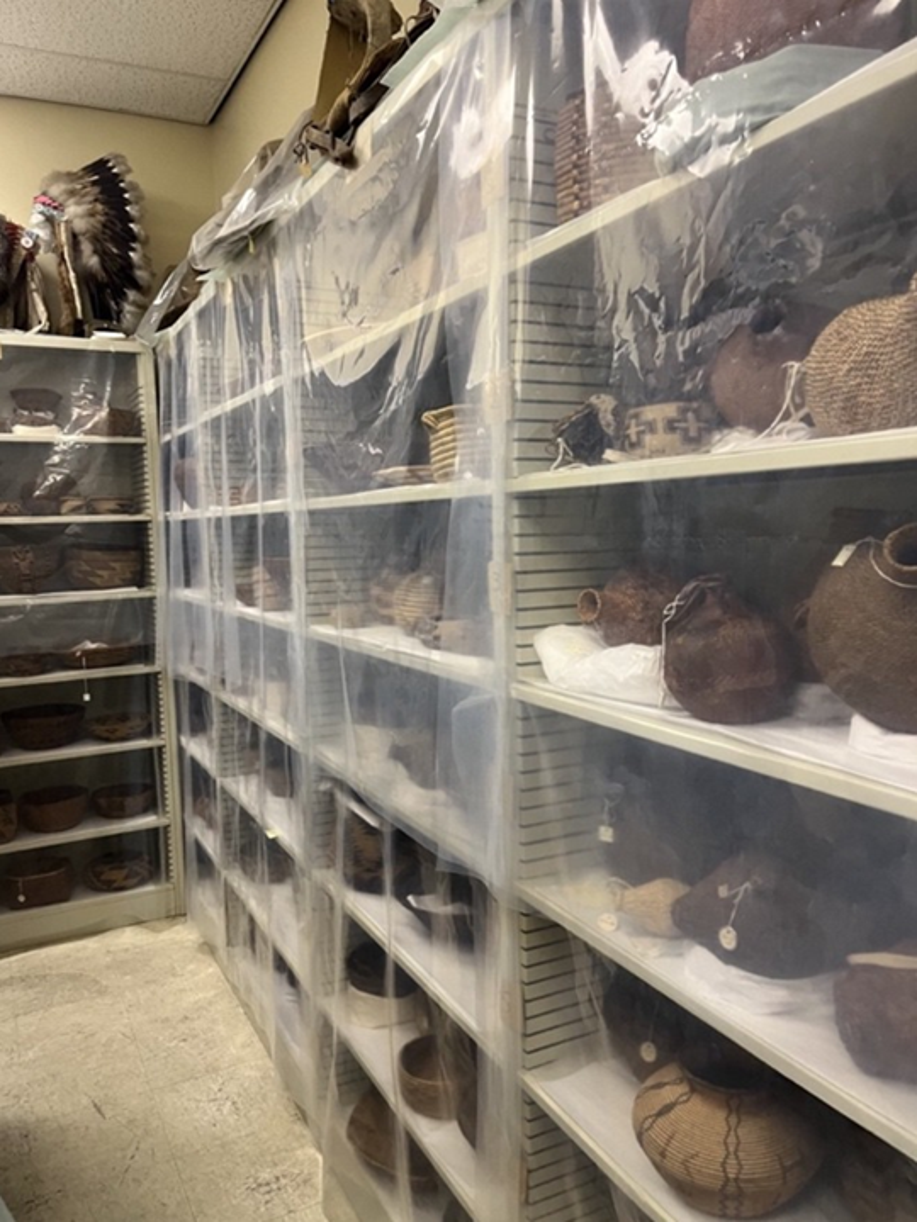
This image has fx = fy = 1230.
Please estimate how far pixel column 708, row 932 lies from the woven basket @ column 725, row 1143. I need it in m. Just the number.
0.3
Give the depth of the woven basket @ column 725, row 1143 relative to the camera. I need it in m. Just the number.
2.1
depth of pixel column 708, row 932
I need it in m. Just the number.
2.1
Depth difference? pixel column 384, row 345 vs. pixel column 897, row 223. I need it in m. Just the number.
1.1
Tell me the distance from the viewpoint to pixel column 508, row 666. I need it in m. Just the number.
2.4
